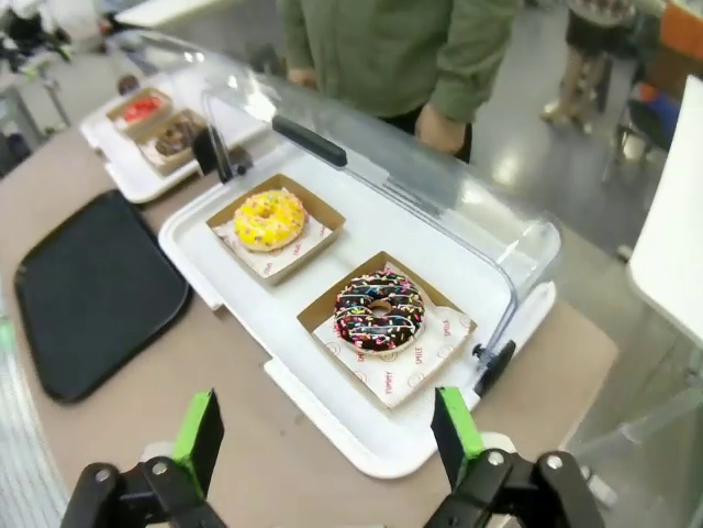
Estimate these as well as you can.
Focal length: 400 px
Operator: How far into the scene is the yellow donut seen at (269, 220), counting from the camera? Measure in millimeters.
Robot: 469 millimeters
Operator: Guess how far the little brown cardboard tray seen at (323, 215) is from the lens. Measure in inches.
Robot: 19.7 inches
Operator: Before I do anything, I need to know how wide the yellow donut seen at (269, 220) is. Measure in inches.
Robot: 3.5 inches
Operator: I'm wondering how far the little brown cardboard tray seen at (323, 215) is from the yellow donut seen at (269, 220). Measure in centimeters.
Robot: 7.1 centimeters
